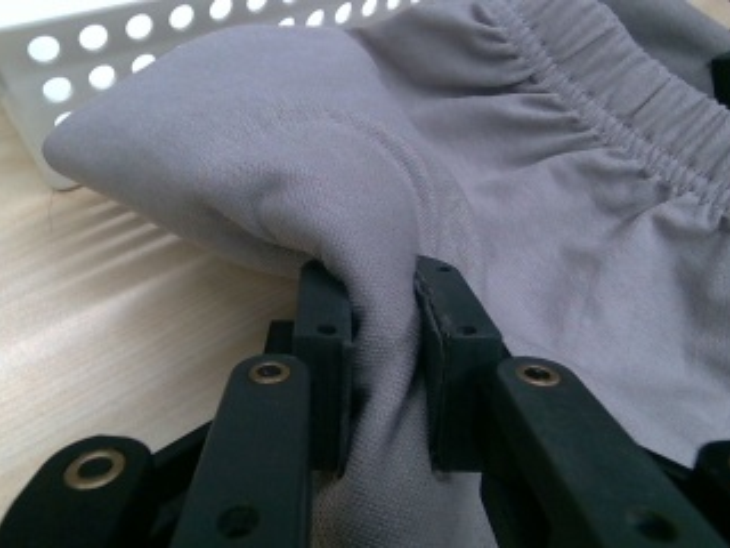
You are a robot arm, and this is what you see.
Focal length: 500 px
Query: At what distance from the camera does the spot at column 441, row 304 appear? Reply in plain English.
Result: It's 3.3 in away.
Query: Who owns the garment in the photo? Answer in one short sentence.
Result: I can't tell from the photo who owns the garment.
Query: Order the grey cloth at pixel column 384, row 332 and the basket at pixel column 80, row 46 by distance to the camera: which is closest? Reply in plain English.
Result: Should be the grey cloth.
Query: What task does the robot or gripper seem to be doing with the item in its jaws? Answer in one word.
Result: Folding
Query: How far away from the viewer does the spot at column 142, row 119 sit? Reply in plain English.
Result: 4.1 in.
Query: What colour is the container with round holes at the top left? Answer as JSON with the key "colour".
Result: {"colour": "white"}
Query: Work out whether the spot at column 605, row 218 or the spot at column 555, row 480 is the more distant one. Reply in plain English.
Result: The spot at column 605, row 218 is deeper.
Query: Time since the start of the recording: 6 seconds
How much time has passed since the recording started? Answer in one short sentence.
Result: 6 seconds have passed since the recording started.
